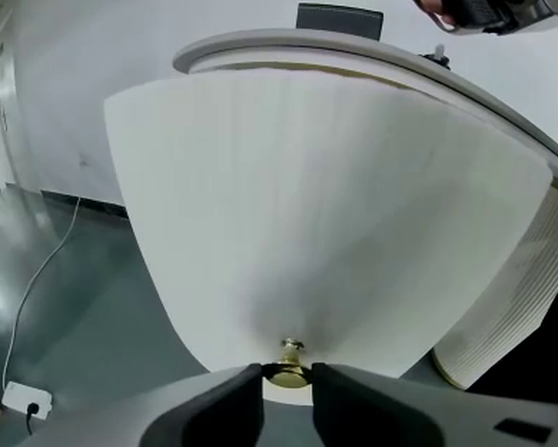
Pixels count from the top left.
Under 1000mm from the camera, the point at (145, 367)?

Yep.

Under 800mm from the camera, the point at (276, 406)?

Yep.

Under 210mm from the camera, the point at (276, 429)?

Nope.

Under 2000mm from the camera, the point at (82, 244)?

Yep.

